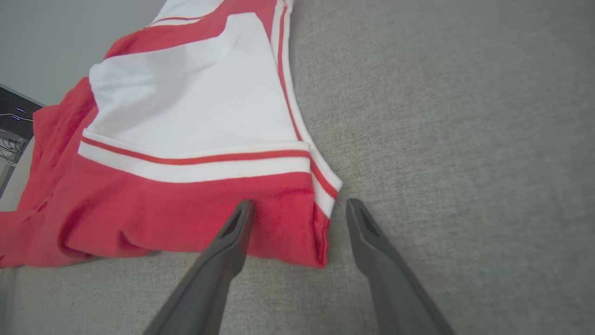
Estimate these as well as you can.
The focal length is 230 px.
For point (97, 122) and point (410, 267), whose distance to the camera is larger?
point (97, 122)
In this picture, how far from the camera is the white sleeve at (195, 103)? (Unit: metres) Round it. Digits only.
0.15
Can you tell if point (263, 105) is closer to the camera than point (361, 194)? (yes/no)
no
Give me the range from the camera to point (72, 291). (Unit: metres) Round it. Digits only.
0.18
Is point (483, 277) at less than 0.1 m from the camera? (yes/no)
yes
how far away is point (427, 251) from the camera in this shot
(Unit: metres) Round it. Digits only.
0.08
